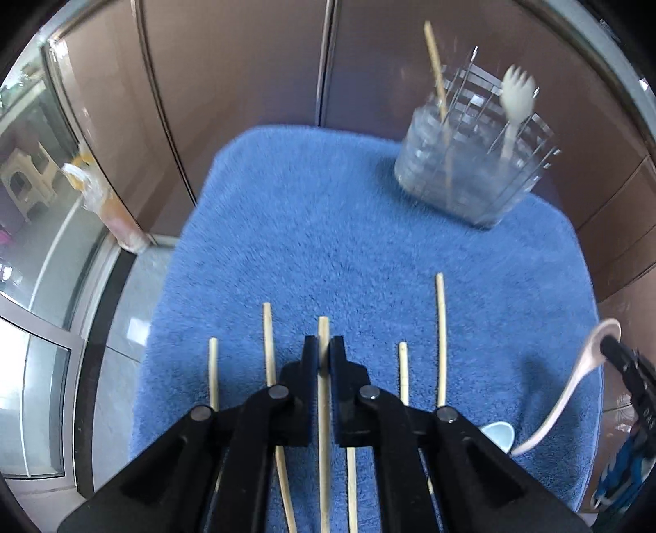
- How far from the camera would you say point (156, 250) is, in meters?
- 0.698 m
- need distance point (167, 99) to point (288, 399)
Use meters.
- 0.416 m
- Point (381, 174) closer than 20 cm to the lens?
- no
